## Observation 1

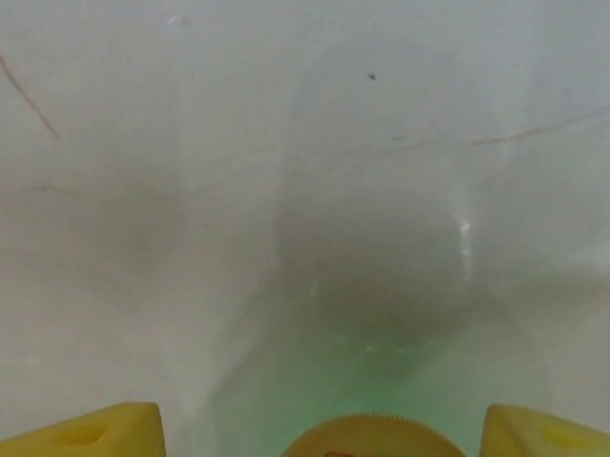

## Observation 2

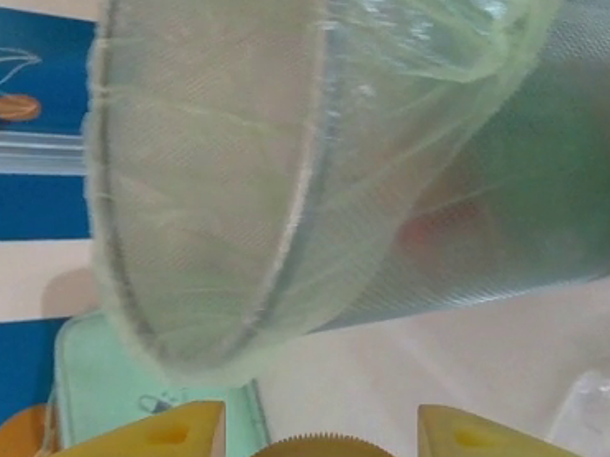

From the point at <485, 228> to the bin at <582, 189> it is 59 millimetres.
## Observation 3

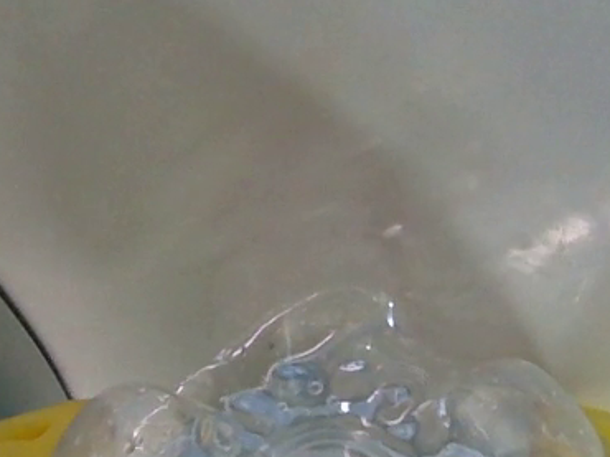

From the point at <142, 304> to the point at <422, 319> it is 46 millimetres.
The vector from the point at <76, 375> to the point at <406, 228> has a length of 81 millimetres.
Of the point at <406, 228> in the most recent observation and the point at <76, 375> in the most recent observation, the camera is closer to the point at <406, 228> in the most recent observation.
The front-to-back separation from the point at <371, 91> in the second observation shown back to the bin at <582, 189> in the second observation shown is 96 millimetres.
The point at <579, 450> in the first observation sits 77 millimetres from the camera.
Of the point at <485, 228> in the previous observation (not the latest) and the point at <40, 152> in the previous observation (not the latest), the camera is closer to the point at <485, 228> in the previous observation (not the latest).
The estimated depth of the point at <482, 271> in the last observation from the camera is 77 millimetres.
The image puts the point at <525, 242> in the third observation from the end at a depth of 93 millimetres.
